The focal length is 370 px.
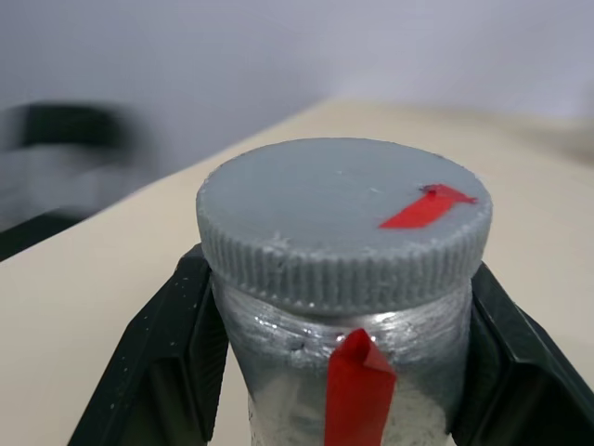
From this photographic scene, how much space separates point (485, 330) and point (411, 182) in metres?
0.03

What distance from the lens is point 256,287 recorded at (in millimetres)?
56

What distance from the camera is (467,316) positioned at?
63mm

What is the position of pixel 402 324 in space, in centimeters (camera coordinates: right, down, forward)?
(1.6, 1.5, 5.5)

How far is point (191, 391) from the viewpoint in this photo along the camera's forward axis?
0.205 ft

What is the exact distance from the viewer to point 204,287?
0.07m

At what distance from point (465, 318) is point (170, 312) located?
52 millimetres

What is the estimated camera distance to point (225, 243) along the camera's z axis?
56 mm

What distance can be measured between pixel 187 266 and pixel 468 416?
0.06 m

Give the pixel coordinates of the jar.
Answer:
[343, 391]

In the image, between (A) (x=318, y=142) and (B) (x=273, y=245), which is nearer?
(B) (x=273, y=245)

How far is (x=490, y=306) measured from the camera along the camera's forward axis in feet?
0.21

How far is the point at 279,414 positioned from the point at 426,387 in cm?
2.6

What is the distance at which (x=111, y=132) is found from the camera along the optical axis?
87.3 centimetres

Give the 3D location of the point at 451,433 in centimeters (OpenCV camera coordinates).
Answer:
(3.0, 4.1, 7.0)

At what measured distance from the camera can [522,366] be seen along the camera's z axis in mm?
57
